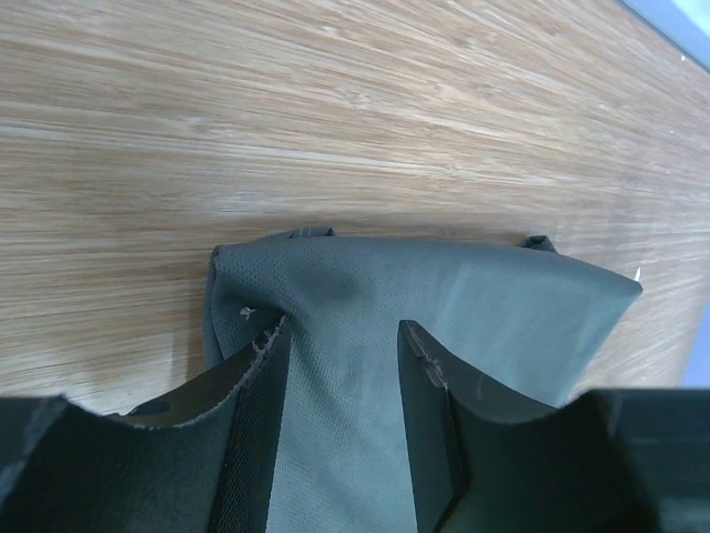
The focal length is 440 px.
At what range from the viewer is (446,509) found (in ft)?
0.25

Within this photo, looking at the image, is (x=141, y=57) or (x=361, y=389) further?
(x=361, y=389)

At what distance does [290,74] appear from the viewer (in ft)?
0.48

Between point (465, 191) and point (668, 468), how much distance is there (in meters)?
0.20

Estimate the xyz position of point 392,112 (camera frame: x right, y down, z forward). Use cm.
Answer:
(1.5, -6.4, 17.7)

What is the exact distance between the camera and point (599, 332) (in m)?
0.28

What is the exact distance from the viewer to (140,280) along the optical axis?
0.13 m

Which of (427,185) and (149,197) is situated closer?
(149,197)

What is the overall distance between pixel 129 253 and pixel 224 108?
0.05 metres

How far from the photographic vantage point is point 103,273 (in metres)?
0.13

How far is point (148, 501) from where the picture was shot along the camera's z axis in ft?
0.16

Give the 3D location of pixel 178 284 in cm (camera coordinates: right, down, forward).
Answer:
(-5.8, 0.5, 14.2)

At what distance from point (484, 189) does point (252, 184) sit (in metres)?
0.13

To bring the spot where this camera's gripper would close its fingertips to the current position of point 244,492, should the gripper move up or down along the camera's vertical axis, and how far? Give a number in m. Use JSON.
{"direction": "down", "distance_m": 0.023}

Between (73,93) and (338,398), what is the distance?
134 mm

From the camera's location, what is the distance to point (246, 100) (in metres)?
0.14

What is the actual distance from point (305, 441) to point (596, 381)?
345 millimetres

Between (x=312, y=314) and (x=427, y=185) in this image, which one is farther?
(x=427, y=185)

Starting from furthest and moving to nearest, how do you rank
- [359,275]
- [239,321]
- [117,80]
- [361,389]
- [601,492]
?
[361,389]
[359,275]
[239,321]
[117,80]
[601,492]

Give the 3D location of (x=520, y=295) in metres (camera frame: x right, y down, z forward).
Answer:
(0.086, 0.014, 0.226)

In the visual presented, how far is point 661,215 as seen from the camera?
0.40m

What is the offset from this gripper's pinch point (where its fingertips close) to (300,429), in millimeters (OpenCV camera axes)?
(-18, 44, 20)

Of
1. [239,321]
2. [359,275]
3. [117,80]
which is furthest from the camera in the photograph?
[359,275]

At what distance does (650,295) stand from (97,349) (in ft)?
1.61

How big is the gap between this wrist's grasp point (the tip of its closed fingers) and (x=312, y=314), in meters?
0.01

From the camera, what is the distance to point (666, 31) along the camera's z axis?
30.8 centimetres

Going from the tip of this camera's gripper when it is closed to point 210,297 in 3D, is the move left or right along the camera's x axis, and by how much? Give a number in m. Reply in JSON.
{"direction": "left", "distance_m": 0.043}
